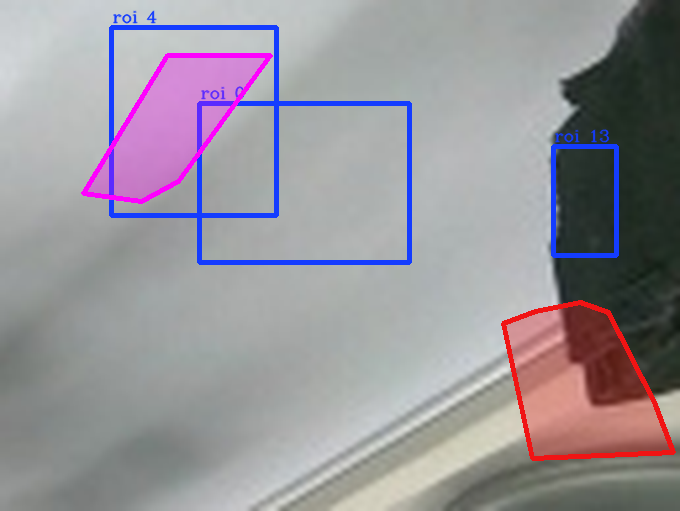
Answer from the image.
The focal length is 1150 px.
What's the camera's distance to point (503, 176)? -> about 24.4 cm
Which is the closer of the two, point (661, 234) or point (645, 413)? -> point (661, 234)
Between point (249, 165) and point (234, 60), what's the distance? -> about 2.5 cm
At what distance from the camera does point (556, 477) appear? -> about 27.5 cm
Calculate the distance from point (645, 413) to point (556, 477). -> about 2.4 cm
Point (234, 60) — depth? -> about 22.7 cm
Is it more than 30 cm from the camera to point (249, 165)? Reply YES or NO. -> NO
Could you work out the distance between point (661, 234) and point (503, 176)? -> about 16.7 cm
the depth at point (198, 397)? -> about 29.2 cm
